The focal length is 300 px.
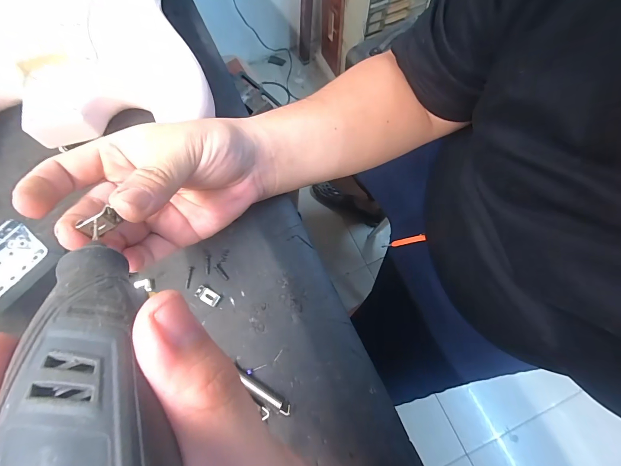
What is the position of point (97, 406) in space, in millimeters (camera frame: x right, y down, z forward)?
(-51, 42, 73)

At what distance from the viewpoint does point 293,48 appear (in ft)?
4.55

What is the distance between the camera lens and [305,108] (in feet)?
0.91

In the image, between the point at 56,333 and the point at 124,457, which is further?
the point at 56,333

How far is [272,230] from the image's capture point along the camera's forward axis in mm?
285

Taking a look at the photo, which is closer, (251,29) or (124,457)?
(124,457)

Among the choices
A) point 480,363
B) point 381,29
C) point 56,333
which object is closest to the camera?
point 56,333

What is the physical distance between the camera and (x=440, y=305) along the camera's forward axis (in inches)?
18.85

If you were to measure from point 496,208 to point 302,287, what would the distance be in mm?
183

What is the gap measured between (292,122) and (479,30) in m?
0.16

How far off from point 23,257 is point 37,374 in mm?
227

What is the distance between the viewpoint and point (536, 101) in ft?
0.66

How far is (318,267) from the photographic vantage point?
27.5 cm

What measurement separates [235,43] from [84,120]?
112.9 cm

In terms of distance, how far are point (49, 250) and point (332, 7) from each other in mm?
1175

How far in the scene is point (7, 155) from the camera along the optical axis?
0.31 meters

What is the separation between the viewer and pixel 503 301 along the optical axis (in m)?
0.30

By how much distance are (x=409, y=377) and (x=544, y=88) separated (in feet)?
1.47

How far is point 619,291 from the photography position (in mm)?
176

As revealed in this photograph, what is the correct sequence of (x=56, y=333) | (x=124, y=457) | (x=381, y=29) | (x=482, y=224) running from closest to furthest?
(x=124, y=457) → (x=56, y=333) → (x=482, y=224) → (x=381, y=29)

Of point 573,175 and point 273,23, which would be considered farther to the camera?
point 273,23

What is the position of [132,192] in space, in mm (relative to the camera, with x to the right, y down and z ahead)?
(-97, -22, 163)

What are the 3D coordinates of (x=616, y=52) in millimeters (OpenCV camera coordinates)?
(165, -97, 163)
